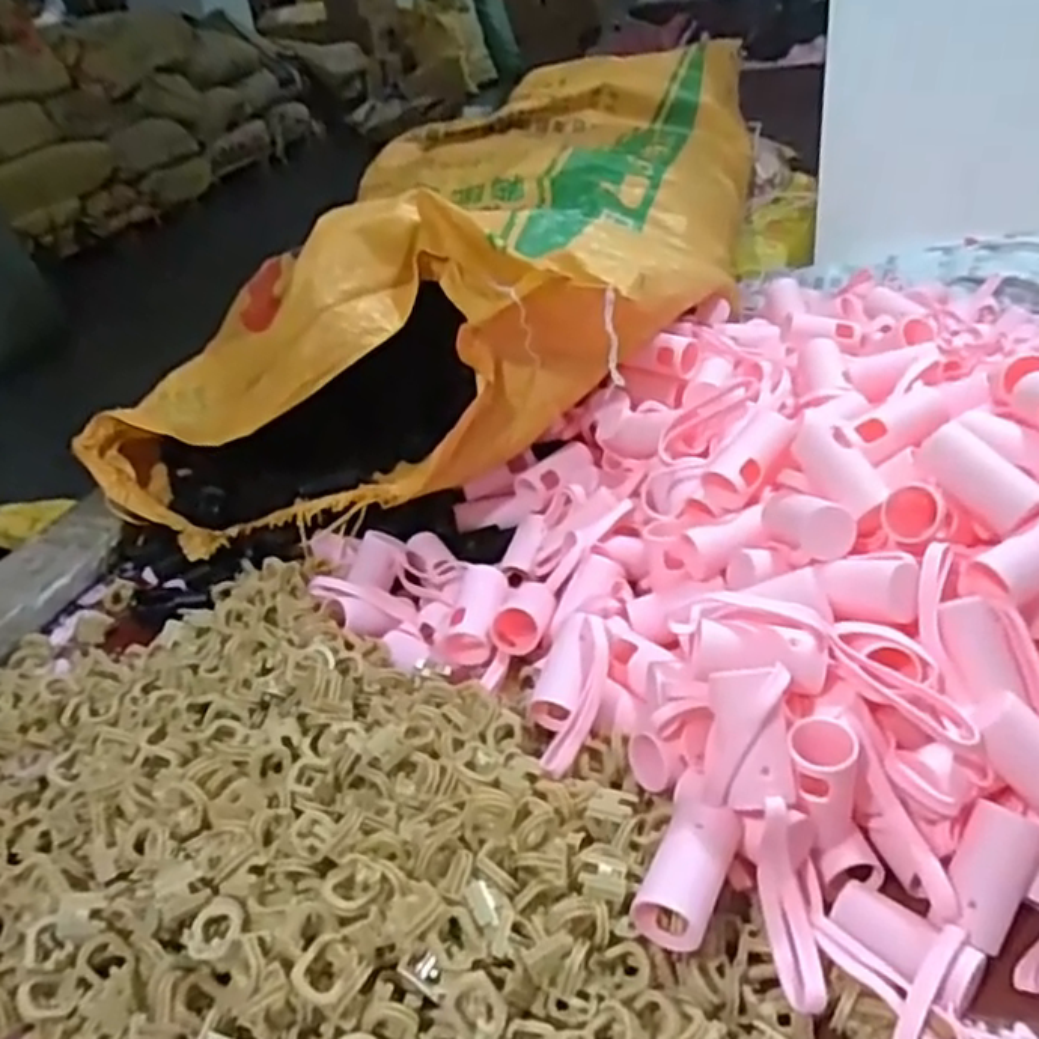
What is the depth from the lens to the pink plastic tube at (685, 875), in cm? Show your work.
Opposite edges: (711, 804), (658, 945)
Actual size across the view ≈ 6.8 cm
Size in pixels = √((711 - 658)² + (945 - 804)²) = 151 px
Focal length ≈ 950 px
Distance from the camera = focal length × actual size / size in pixels = 950 × 6.8 / 151 = 42.8 cm
